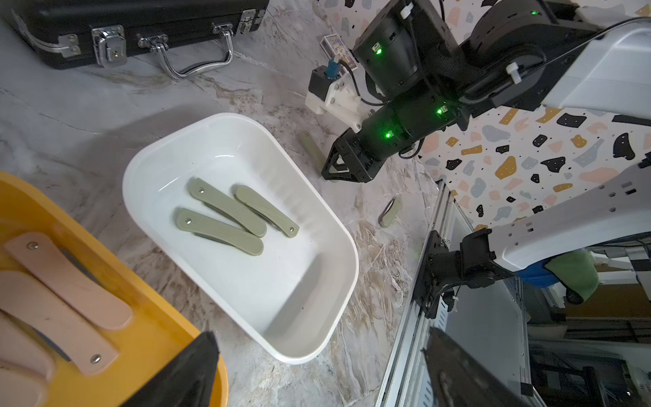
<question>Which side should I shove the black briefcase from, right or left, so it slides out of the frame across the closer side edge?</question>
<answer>Right</answer>
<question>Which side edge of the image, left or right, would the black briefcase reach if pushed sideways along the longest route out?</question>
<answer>Right</answer>
